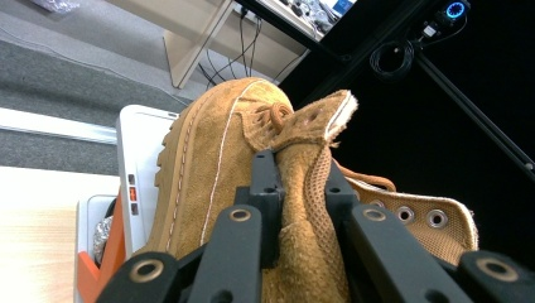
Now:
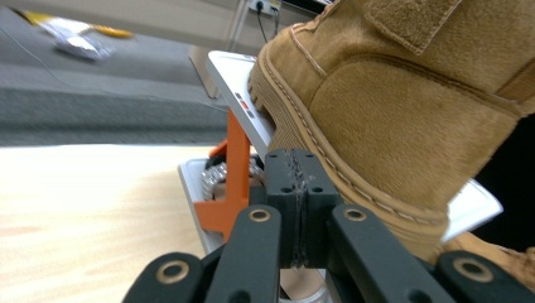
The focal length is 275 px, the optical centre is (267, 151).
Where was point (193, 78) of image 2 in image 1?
[161, 61]
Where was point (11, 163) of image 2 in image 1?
out of view
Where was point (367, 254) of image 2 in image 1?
on the gripper
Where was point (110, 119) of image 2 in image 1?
[51, 84]
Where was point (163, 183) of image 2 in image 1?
[51, 221]
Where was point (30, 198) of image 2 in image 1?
out of view
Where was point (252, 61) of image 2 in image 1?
[177, 120]
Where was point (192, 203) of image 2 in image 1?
[77, 253]
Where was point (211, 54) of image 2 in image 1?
[125, 110]
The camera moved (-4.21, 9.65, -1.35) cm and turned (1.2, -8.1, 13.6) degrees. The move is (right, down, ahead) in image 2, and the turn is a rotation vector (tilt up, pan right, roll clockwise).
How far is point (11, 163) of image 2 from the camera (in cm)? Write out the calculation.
Same point in image 1: out of view, so can't triangulate
Depth: about 29.6 cm
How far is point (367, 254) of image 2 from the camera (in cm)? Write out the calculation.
Same point in image 1: it moves with the camera, so can't triangulate
Depth: about 5.7 cm
